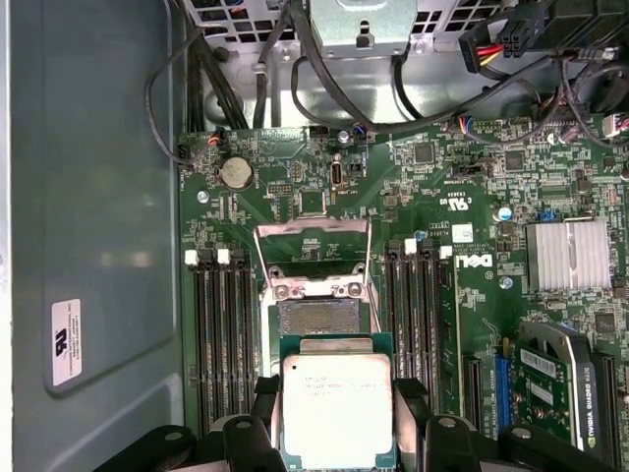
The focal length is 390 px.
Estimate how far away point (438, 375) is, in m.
0.247
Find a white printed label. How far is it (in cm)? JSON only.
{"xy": [66, 312], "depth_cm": 14.8}
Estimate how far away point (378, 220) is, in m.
0.254
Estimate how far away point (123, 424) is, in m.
0.186
